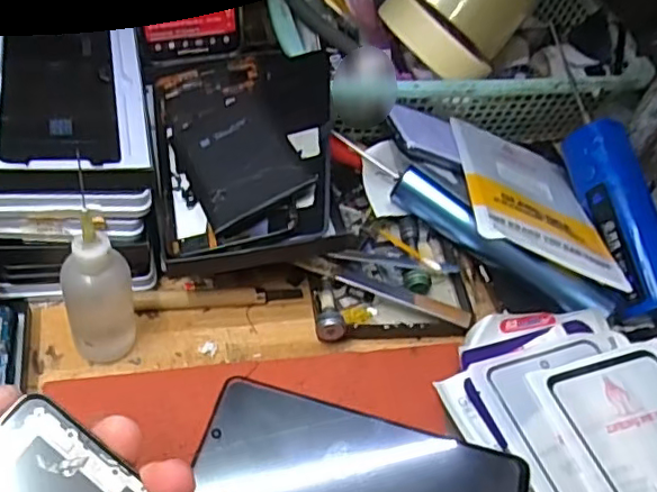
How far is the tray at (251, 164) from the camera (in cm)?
40.8
